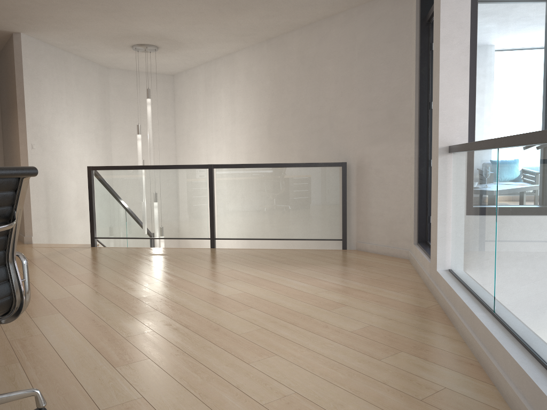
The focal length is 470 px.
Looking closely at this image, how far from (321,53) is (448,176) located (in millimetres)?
2891

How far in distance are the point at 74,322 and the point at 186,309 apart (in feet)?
2.33

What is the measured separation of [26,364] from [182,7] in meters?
4.04

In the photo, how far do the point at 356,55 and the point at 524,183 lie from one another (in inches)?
141

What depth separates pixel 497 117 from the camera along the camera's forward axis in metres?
3.45

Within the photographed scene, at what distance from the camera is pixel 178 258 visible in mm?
5094

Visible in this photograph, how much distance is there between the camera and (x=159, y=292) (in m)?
3.72

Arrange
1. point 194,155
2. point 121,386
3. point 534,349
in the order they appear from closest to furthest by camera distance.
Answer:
point 534,349 → point 121,386 → point 194,155

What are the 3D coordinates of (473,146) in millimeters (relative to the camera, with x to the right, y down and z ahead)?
(1151, -341, 2734)

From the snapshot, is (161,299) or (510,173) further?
(161,299)

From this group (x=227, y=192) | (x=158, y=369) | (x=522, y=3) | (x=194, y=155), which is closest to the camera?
(x=158, y=369)

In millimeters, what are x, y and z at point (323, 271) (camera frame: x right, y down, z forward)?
(459, 611, 4355)

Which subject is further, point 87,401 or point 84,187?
point 84,187

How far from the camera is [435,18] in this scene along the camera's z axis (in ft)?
11.4

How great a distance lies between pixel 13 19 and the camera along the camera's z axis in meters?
5.46

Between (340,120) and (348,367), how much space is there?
12.1ft

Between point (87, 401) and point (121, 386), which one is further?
point (121, 386)

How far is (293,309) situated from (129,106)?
6.40 m

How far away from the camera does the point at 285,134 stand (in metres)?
6.34

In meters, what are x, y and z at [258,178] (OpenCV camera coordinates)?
(-0.18, -0.32, 5.54)

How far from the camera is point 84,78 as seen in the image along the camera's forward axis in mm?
7457

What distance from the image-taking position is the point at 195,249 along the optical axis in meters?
5.63

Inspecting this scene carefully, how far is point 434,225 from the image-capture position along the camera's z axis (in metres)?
3.53
